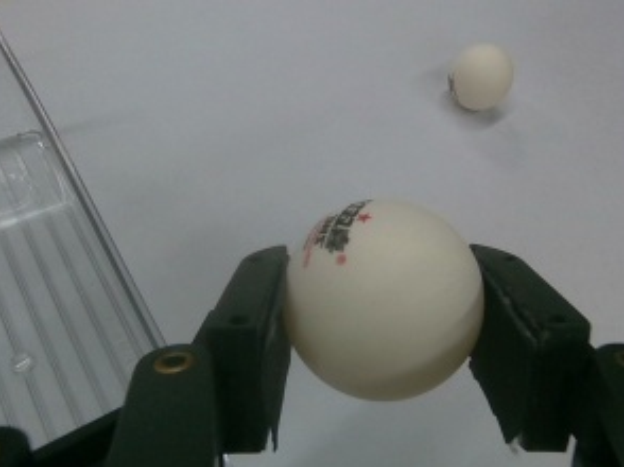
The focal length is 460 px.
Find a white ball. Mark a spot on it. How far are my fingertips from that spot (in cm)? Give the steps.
Where the fingertips would meet: at (372, 285), depth: about 11.4 cm
White ball: at (480, 77), depth: about 27.9 cm
Forward = object depth - fingertip depth = 27.9 - 11.4 = 16.5 cm
Right of the fingertips: about 8.0 cm
Down from the fingertips: about -11.6 cm
Distance = sqrt(forward^2 + right^2 + down^2) = sqrt(16.5^2 + 8.0^2 + (-11.6)^2) = 21.7 cm
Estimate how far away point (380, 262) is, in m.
0.07
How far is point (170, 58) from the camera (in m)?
0.29
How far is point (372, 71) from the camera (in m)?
0.31
